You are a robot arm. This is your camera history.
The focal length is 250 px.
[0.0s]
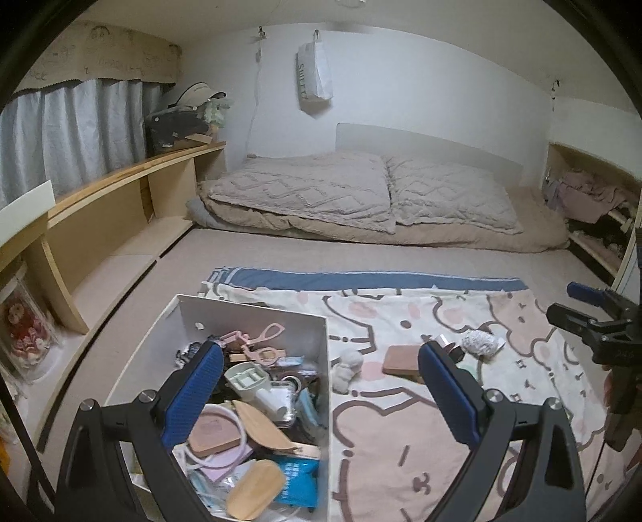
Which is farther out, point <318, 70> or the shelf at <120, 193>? point <318, 70>
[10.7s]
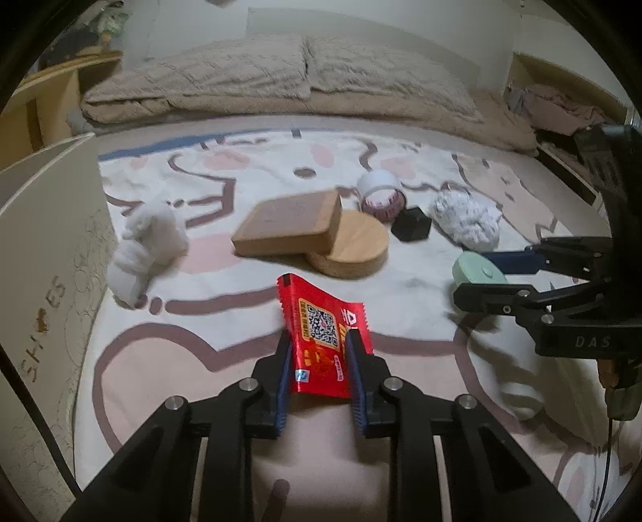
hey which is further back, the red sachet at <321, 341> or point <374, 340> point <374, 340>
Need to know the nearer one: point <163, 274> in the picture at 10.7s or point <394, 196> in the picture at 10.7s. point <163, 274> in the picture at 10.7s
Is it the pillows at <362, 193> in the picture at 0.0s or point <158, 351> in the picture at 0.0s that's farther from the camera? pillows at <362, 193> in the picture at 0.0s
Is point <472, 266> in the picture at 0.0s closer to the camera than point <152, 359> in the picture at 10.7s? No
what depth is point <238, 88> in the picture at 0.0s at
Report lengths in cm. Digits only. 90.5
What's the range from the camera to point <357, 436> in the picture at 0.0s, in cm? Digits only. 30.4
